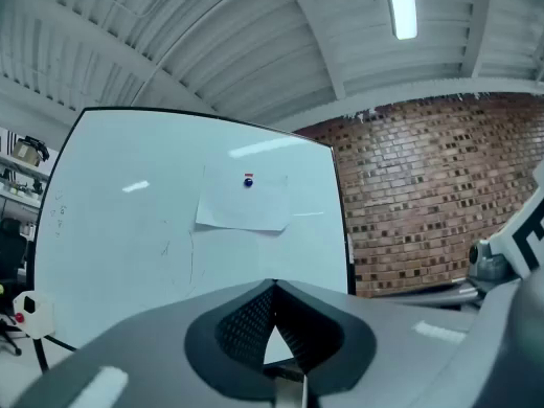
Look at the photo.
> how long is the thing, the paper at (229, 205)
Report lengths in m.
0.288 m.
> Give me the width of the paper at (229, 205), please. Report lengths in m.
0.199 m.
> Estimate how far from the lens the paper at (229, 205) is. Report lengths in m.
0.476 m.
